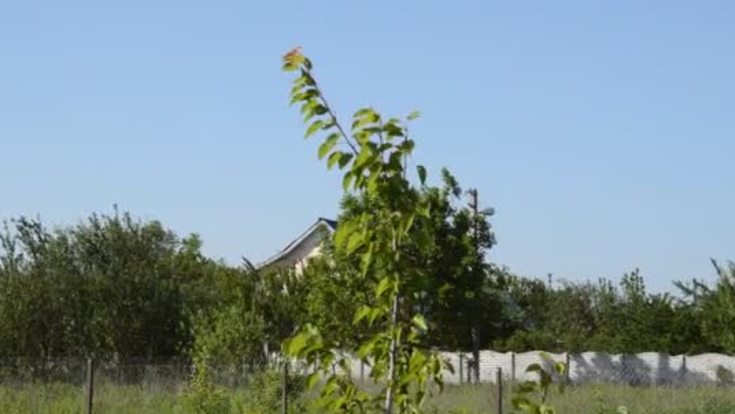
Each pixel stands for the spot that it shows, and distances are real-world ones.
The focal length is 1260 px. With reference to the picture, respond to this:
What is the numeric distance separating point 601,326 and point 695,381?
9.88m

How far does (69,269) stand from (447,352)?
11.4 metres

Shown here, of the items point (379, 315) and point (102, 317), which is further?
point (102, 317)

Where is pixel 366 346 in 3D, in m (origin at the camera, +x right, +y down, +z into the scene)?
(0.00, 0.59, 5.33)

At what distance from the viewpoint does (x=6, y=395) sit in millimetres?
18843

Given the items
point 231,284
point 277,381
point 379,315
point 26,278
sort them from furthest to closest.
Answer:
point 231,284
point 26,278
point 277,381
point 379,315

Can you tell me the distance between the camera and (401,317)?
5447 millimetres

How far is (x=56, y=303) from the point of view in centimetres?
3227

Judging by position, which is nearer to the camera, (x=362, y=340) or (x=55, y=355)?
(x=362, y=340)

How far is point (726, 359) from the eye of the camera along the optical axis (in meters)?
36.7

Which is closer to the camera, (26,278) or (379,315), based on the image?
(379,315)

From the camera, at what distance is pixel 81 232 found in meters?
33.8

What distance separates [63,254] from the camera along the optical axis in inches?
1305

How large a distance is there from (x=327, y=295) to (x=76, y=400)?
41.5 ft

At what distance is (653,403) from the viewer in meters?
20.2

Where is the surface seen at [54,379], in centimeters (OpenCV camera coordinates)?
(-635, 349, 2547)

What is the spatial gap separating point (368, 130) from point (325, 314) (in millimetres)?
30964

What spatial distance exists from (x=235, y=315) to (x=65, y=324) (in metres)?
8.23

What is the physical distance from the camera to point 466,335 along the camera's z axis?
40.4 metres

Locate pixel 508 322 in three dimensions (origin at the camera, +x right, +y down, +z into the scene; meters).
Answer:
(5.39, 4.45, 48.20)

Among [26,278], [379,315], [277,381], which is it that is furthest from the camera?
[26,278]

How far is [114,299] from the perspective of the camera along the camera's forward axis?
1300 inches

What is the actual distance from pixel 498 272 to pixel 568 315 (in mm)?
13901
